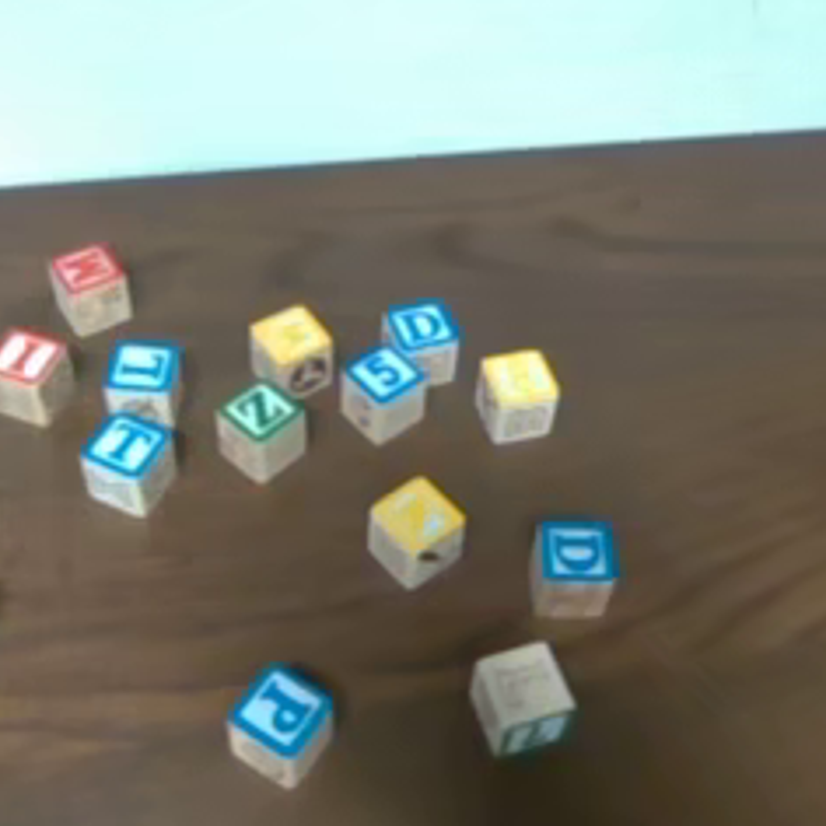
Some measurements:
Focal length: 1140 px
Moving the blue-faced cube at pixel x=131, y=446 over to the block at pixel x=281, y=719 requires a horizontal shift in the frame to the right.
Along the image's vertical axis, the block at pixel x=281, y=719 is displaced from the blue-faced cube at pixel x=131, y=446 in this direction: down.
